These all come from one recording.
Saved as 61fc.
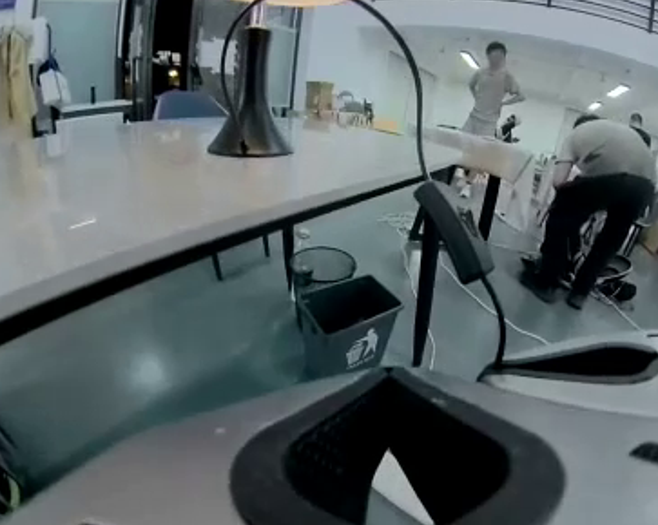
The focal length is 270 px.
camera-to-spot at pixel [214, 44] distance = 2.823 metres
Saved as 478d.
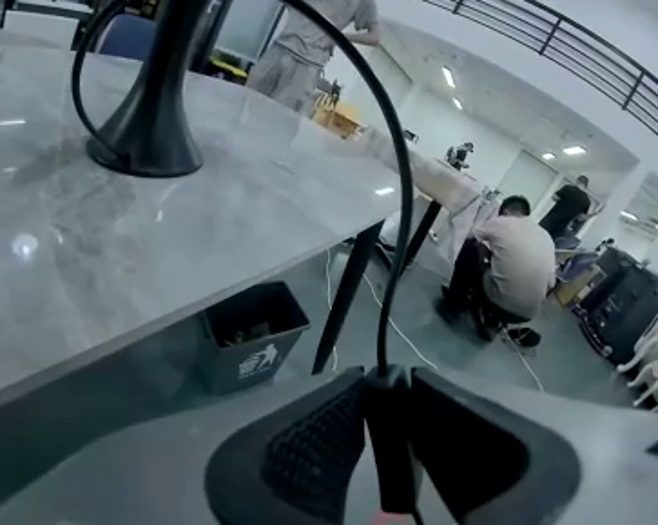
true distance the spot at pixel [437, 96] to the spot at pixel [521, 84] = 2.435 metres
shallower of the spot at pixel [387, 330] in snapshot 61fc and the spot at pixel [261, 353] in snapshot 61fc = The spot at pixel [387, 330] in snapshot 61fc
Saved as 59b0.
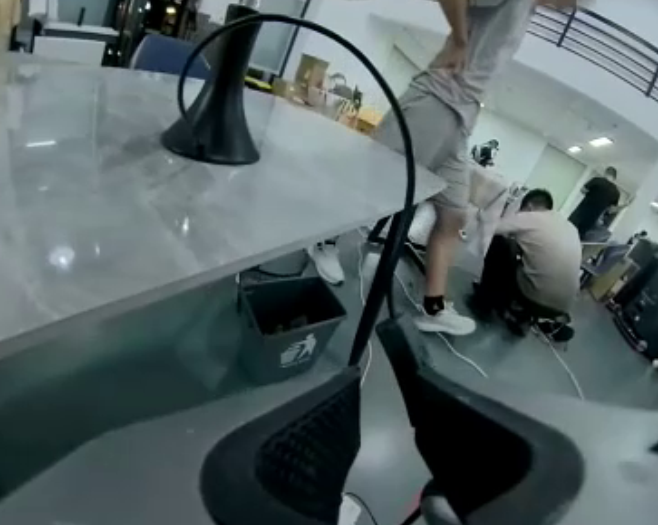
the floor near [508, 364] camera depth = 1.192 metres
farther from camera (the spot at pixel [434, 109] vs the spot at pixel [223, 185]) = The spot at pixel [434, 109]
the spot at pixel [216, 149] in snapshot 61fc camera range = 0.273 metres
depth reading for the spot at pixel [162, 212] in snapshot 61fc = 0.147 metres
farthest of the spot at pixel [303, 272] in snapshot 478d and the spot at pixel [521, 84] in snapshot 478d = The spot at pixel [521, 84] in snapshot 478d
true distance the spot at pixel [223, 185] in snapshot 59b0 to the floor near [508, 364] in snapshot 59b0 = 1.517 metres
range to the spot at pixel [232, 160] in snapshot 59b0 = 0.237 metres
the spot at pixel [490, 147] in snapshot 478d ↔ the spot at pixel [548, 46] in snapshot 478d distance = 2.547 metres
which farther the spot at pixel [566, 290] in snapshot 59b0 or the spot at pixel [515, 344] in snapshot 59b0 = The spot at pixel [515, 344] in snapshot 59b0
